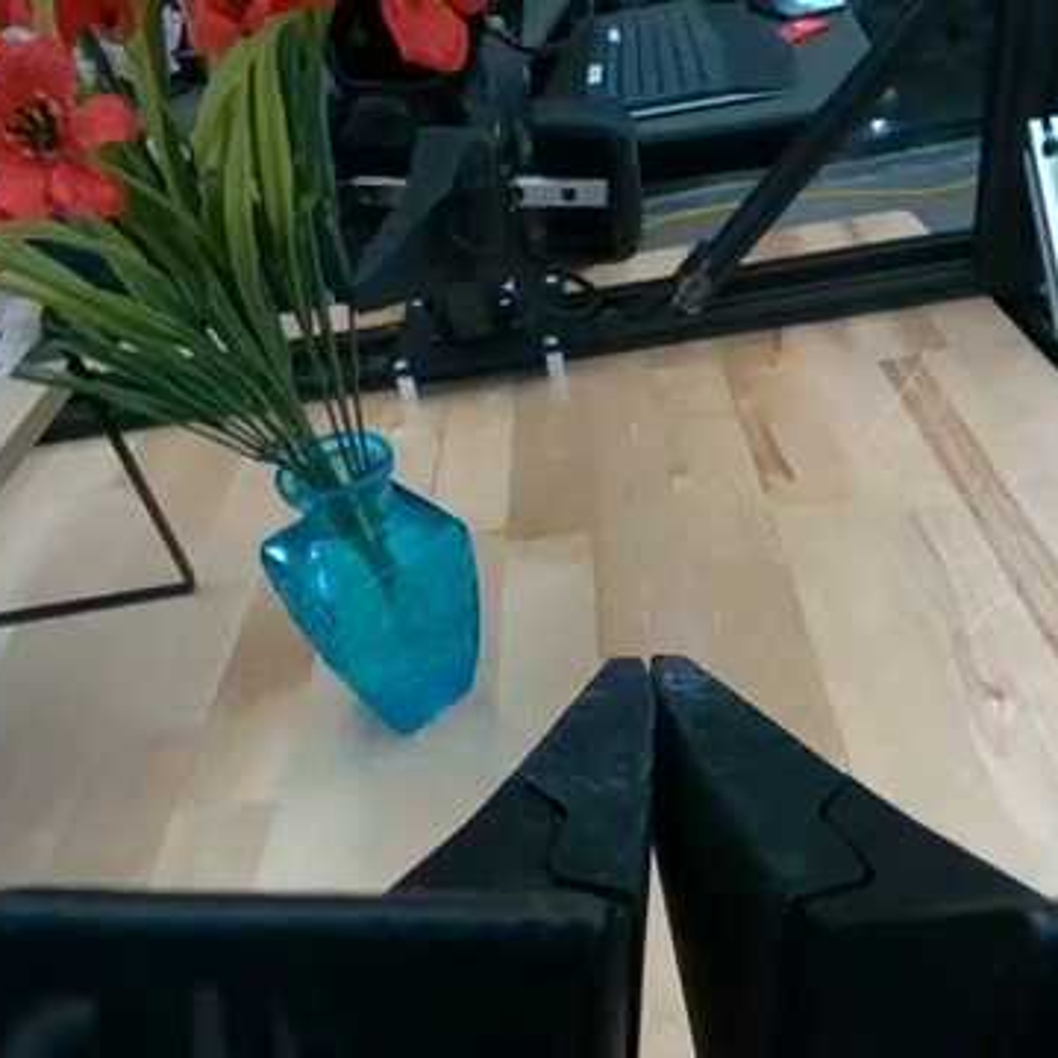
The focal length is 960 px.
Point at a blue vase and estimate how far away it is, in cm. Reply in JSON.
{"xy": [368, 568], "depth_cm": 35.9}
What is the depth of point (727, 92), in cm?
88.1
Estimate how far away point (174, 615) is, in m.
0.530
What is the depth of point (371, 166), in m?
0.368
